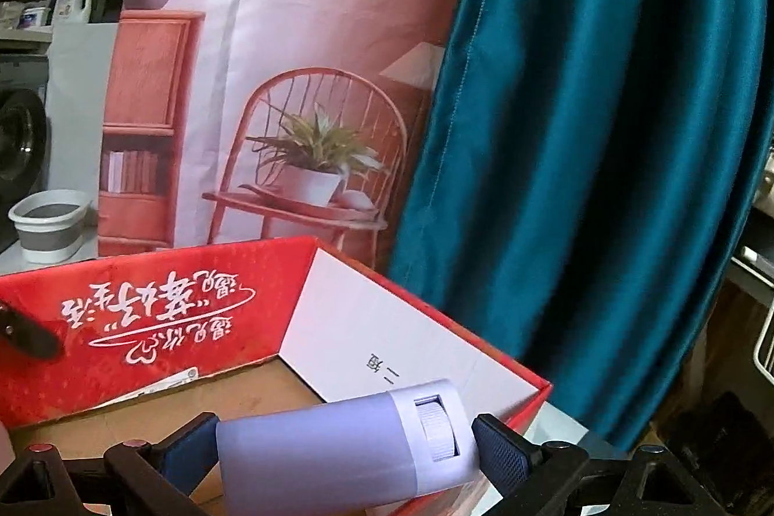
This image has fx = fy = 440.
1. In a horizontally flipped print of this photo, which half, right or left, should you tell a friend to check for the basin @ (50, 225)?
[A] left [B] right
B
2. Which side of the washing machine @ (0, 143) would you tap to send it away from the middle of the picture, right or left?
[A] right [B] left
A
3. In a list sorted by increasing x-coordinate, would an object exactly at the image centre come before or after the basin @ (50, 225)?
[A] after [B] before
A
